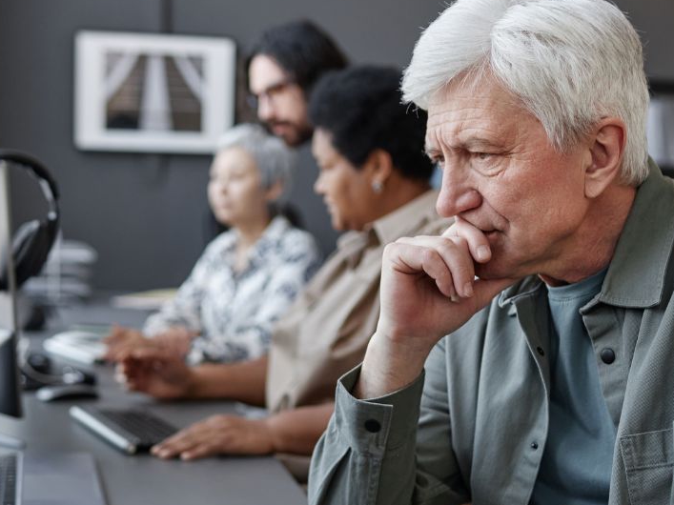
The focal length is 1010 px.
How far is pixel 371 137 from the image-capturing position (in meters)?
2.17

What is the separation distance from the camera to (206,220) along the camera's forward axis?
462 centimetres

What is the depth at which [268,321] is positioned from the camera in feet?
8.26

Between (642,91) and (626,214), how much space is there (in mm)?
147

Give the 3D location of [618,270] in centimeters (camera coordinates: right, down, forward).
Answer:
(32, 2, 117)

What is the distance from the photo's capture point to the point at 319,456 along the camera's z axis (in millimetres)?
1338

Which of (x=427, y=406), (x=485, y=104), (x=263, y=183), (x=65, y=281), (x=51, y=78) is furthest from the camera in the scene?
(x=51, y=78)

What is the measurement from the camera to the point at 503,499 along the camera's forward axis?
1273 millimetres

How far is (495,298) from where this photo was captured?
4.29 ft

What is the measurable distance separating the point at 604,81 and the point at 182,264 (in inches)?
155

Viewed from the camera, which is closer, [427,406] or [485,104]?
[485,104]

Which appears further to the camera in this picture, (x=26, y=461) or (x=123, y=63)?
(x=123, y=63)

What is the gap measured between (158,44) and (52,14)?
1.65 feet

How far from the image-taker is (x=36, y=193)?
463 cm

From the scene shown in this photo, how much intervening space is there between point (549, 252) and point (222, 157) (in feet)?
6.36

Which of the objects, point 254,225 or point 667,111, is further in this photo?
point 667,111

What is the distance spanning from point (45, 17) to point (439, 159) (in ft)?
12.6

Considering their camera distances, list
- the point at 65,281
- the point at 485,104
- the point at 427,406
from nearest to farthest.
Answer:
the point at 485,104
the point at 427,406
the point at 65,281

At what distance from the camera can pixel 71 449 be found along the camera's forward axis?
1754 mm

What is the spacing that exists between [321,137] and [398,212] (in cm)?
29

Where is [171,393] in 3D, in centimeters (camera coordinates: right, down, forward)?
(-36, 30, 217)

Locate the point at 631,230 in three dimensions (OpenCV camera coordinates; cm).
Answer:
(35, -3, 119)

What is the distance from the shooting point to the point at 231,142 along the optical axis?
3032mm
